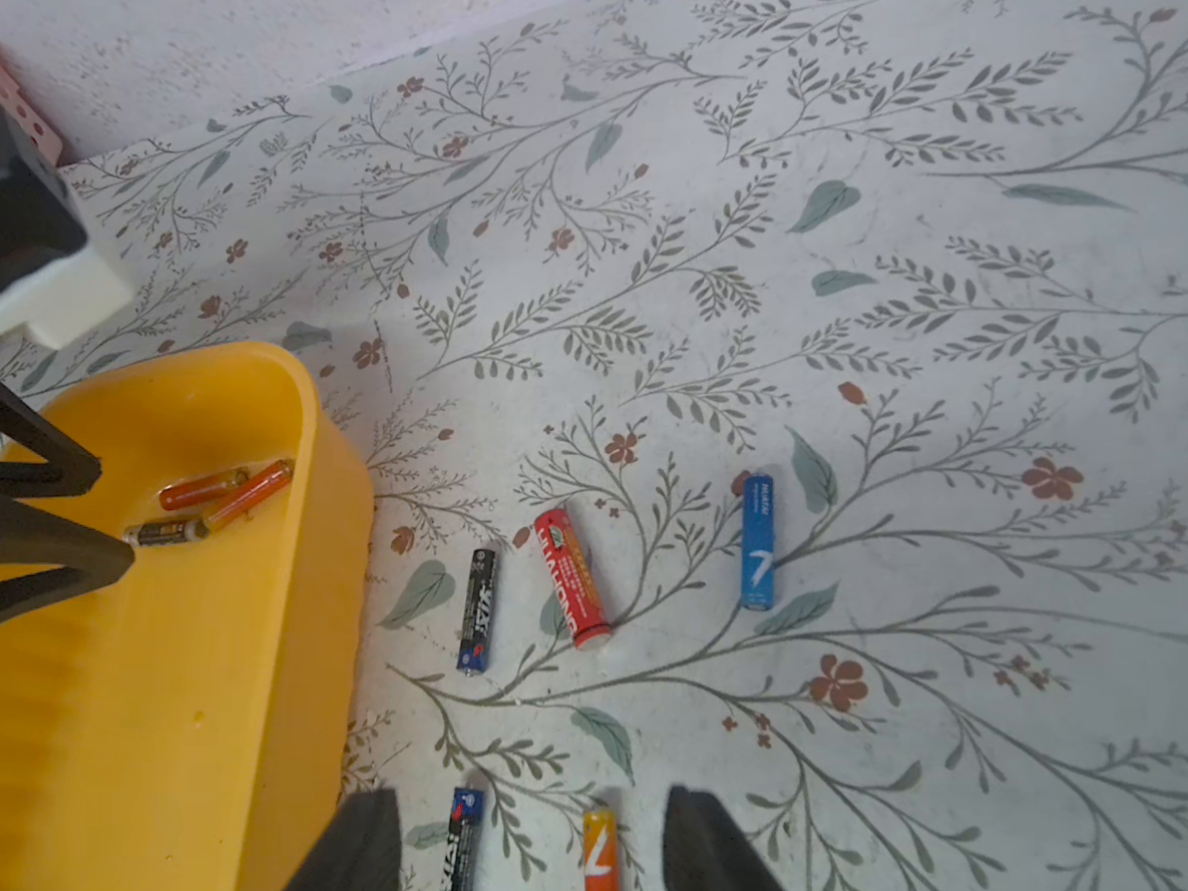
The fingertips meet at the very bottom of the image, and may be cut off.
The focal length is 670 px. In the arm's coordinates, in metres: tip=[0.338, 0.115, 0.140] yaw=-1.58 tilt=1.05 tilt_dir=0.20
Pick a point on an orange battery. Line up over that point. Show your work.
Orange battery: pixel (600, 824)
Spot straight below the gripper: (678, 865)
Gap right in the picture ≈ -0.021 m
Gap up in the picture ≈ 0.010 m
Picture right, in the arm's axes = (cos(yaw), sin(yaw)) = (cos(-1.58), sin(-1.58)) = (-0.009, -1.000)
Picture up, in the arm's axes = (-sin(yaw), cos(yaw)) = (1.000, -0.009)
Move = gap right × picture right + gap up × picture up = -0.021 × (-0.009, -1.000) + 0.010 × (1.000, -0.009) = (0.010, 0.021) m
Goal = tip + move = (0.338, 0.115) + (0.010, 0.021) = (0.348, 0.136) m
Length of the move = √(0.010² + 0.021²) = 0.023 m
Lined up before moving (within 0.02 m)? 0.023 ≥ 0.02, so no
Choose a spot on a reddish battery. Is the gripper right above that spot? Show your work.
Reddish battery: pixel (559, 540)
Spot straight below the gripper: (678, 865)
Gap right in the picture ≈ -0.030 m
Gap up in the picture ≈ 0.095 m
Picture right, in the arm's axes = (cos(yaw), sin(yaw)) = (cos(-1.58), sin(-1.58)) = (-0.009, -1.000)
Picture up, in the arm's axes = (-sin(yaw), cos(yaw)) = (1.000, -0.009)
Move = gap right × picture right + gap up × picture up = -0.030 × (-0.009, -1.000) + 0.095 × (1.000, -0.009) = (0.095, 0.029) m
Goal = tip + move = (0.338, 0.115) + (0.095, 0.029) = (0.433, 0.144) m
Length of the move = √(0.095² + 0.029²) = 0.099 m
Lined up (within 0.02 m)? 0.099 ≥ 0.02, so no
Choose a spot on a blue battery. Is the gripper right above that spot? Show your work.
Blue battery: pixel (760, 494)
Spot straight below the gripper: (678, 865)
Gap right in the picture ≈ 0.040 m
Gap up in the picture ≈ 0.102 m
Picture right, in the arm's axes = (cos(yaw), sin(yaw)) = (cos(-1.58), sin(-1.58)) = (-0.009, -1.000)
Picture up, in the arm's axes = (-sin(yaw), cos(yaw)) = (1.000, -0.009)
Move = gap right × picture right + gap up × picture up = 0.040 × (-0.009, -1.000) + 0.102 × (1.000, -0.009) = (0.102, -0.041) m
Goal = tip + move = (0.338, 0.115) + (0.102, -0.041) = (0.440, 0.074) m
Length of the move = √(0.102² + (-0.041)²) = 0.110 m
Lined up (within 0.02 m)? 0.110 ≥ 0.02, so no
